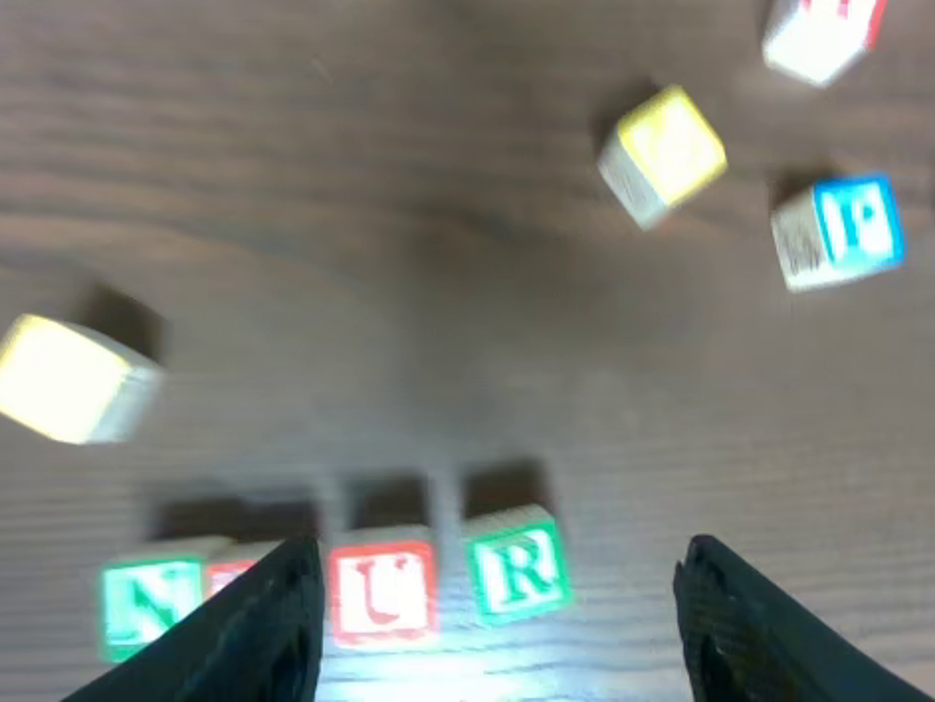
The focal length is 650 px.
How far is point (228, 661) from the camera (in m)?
0.064
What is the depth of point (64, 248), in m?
0.229
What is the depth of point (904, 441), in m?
0.251
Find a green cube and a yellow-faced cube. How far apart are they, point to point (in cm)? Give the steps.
Green cube: at (512, 540), depth ≈ 20.4 cm
Yellow-faced cube: at (660, 159), depth ≈ 22.2 cm
Offset in the image plane ≈ 13.6 cm
Depth offset = 22.2 - 20.4 = 1.8 cm
Straight-line distance = sqrt(offset in the image plane^2 + depth offset^2) = sqrt(13.6^2 + 1.8^2) = 13.7 cm
